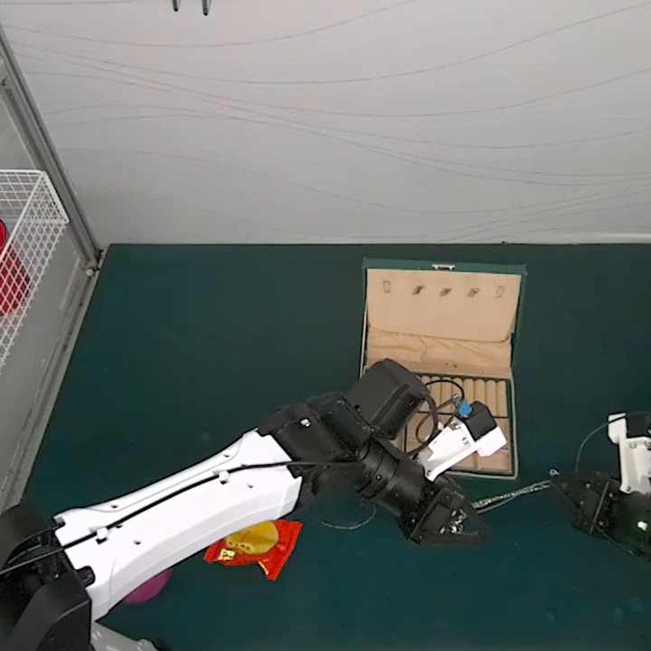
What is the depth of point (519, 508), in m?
0.755
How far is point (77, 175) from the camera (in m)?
1.143
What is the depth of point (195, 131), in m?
1.062
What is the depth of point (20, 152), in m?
1.052
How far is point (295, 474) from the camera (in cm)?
54.0
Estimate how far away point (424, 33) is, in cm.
94.9
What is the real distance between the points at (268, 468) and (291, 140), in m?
0.685
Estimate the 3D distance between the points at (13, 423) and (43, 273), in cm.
39.6
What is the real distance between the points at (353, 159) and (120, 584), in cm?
81.4
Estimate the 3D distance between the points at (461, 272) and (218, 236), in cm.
52.6
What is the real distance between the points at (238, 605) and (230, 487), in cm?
41.8
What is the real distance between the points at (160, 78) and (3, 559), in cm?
76.7
